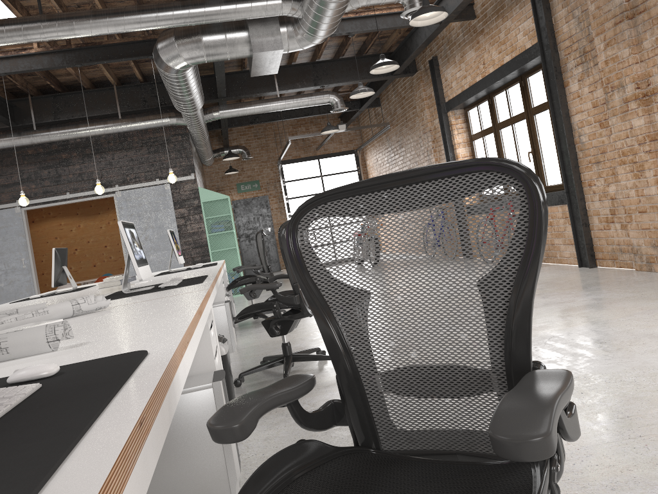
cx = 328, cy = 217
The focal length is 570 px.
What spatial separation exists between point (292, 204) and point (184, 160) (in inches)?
222

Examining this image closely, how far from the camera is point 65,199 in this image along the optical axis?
9.99m

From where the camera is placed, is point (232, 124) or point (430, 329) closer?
point (430, 329)

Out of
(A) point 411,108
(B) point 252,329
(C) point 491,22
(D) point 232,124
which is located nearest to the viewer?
(B) point 252,329

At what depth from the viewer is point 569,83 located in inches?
252

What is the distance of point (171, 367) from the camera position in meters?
1.20

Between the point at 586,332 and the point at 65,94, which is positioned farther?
the point at 65,94

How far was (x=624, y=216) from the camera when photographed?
5871mm

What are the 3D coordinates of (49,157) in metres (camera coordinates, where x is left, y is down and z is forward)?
(4.90, -1.05, 9.97)

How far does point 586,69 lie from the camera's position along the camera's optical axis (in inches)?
239

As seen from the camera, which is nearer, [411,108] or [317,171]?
[411,108]

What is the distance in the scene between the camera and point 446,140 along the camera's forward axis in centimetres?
993

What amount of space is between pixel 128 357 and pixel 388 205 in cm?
68

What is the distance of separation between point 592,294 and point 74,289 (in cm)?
528

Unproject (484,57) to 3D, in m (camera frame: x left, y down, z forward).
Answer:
(-2.25, -2.32, 8.23)

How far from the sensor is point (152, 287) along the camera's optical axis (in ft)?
12.9

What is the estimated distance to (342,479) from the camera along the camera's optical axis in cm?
115

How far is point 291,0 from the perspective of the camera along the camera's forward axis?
5649mm

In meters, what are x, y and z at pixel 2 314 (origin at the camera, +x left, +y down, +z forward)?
(1.91, 0.56, 3.33)

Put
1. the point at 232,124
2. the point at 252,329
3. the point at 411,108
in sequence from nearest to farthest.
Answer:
the point at 252,329
the point at 411,108
the point at 232,124

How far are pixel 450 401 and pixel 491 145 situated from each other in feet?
27.2

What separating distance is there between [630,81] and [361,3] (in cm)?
271

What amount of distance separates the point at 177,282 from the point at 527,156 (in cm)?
581
